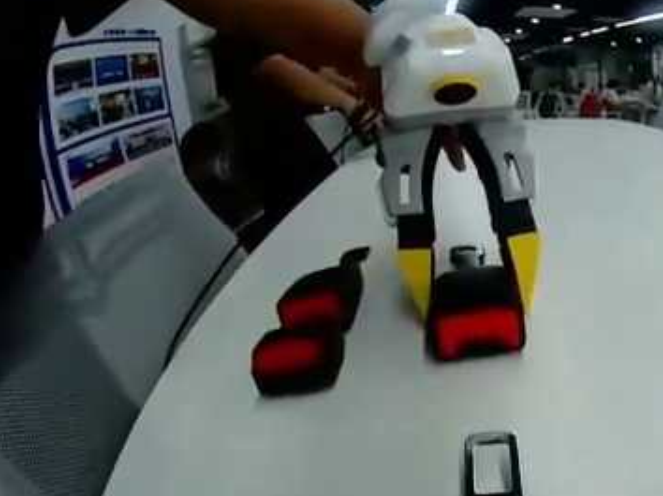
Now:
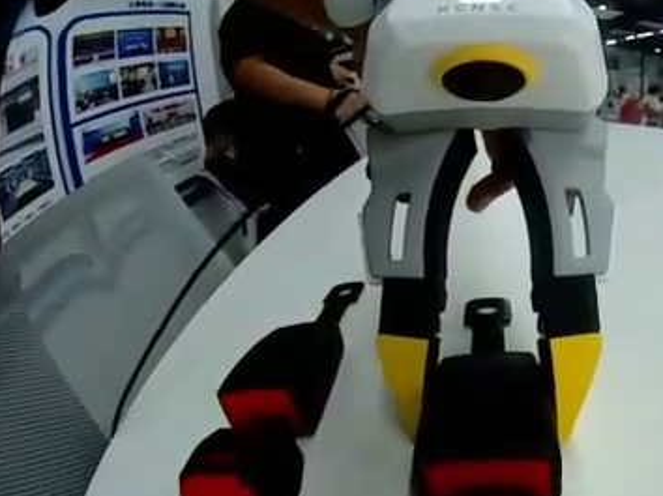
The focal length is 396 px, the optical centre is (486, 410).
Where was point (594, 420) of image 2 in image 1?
[549, 301]
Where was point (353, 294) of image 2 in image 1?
[362, 254]
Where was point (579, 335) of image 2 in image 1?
[524, 234]
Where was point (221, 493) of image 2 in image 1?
[291, 351]
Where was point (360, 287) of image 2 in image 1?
[366, 249]
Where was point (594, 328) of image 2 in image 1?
[532, 229]
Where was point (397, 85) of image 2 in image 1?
[409, 98]
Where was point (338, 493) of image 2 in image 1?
[373, 356]
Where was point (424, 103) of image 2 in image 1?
[422, 109]
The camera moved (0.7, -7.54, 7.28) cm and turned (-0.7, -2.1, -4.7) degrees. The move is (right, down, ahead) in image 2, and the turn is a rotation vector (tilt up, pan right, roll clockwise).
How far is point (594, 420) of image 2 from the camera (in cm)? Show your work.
Same point in image 1: (549, 301)
Lens distortion: small
Corrected for the turn = (549, 301) rotated by (0.7, 2.1, 4.7) degrees = (573, 301)
Shift in y = 301 - 420 = -119 px
Pixels from centre = 301 - 410 = -109 px
Depth = (focal length * move down - pixels from centre * move ahead) / shift = (396 * (-7.54) - (-109) * 7.28) / (-119) = (-2985.84 - (-793.52)) / (-119) = -2192.32 / (-119) = 18.4 cm
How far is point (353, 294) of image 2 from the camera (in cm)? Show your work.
Same point in image 1: (362, 254)
Lens distortion: too large to triangulate
Estimated depth ≈ 27.1 cm
